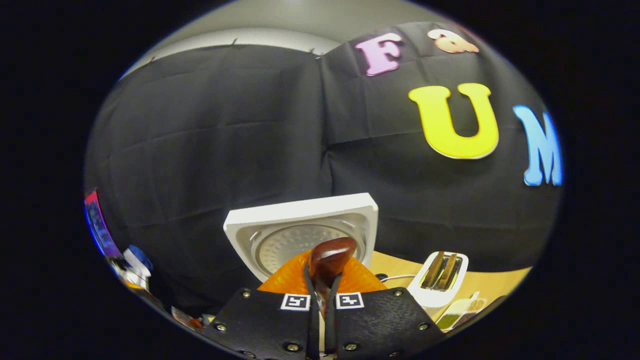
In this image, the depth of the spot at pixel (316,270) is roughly 8.9 centimetres.
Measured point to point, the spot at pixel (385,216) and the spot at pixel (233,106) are 99.9 centimetres apart.
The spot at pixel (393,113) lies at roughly 52.4 centimetres from the camera.
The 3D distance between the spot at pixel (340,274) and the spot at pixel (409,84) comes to 70.5 centimetres.
